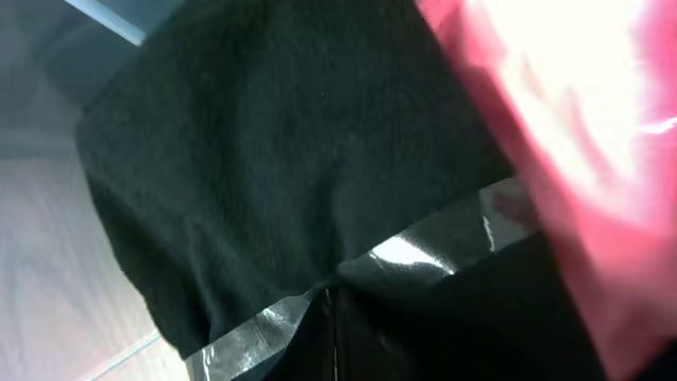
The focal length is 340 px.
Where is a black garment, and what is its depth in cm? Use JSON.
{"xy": [282, 135], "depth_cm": 11.3}
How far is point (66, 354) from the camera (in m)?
0.207
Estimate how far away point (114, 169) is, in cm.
12.0
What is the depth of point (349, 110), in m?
0.109
